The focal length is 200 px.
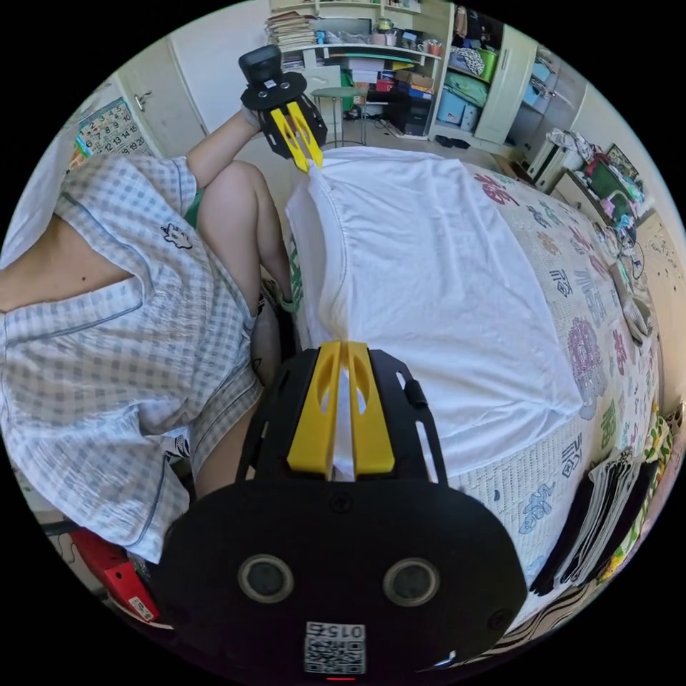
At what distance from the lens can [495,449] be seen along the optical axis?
17.8 cm

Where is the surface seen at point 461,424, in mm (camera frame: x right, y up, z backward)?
(127, -80, -184)

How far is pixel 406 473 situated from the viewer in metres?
0.055

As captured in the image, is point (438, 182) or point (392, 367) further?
point (438, 182)

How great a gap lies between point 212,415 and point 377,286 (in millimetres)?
313

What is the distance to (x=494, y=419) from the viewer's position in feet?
0.614

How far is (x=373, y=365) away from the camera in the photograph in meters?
0.099

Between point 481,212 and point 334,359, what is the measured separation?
0.381 metres

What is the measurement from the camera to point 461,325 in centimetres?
20.5

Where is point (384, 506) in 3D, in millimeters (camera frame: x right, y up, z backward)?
(11, -42, -43)

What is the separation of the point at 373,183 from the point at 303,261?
0.168 metres

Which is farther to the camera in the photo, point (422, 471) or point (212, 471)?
point (212, 471)

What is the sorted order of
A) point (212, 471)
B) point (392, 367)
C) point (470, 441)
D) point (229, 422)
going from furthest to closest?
point (229, 422) → point (212, 471) → point (470, 441) → point (392, 367)

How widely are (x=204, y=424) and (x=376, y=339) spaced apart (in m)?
0.298

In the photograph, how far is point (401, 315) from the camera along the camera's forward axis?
8.16 inches

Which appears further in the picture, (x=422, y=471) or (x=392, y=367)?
(x=392, y=367)

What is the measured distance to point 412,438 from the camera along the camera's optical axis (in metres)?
0.065

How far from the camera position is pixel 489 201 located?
10.44 inches

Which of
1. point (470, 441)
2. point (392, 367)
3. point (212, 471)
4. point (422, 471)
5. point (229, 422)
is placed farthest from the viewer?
point (229, 422)

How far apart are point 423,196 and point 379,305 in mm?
222

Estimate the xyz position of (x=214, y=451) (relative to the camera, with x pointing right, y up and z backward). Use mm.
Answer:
(-193, -155, -243)

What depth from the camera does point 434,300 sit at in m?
0.211
